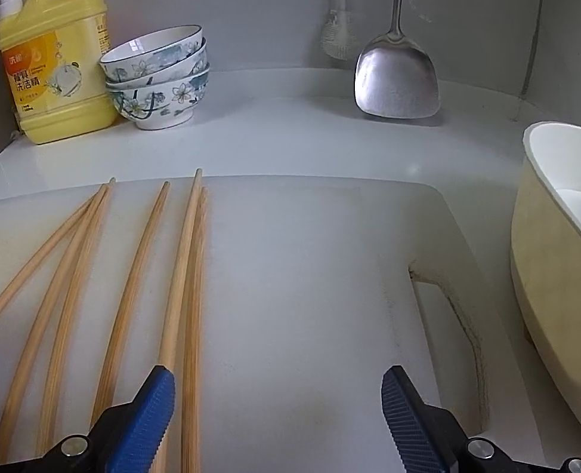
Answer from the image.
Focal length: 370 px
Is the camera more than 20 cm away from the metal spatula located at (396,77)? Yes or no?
yes
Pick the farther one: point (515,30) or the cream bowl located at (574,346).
point (515,30)
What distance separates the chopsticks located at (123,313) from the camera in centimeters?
15.6 cm
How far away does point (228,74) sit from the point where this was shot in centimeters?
42.6 cm
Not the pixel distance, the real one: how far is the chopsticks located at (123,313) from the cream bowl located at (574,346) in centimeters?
20.4 cm
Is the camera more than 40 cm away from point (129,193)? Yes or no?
no
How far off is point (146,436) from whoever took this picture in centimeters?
8.1 cm
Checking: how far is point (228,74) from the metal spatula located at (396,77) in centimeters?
20.3 cm
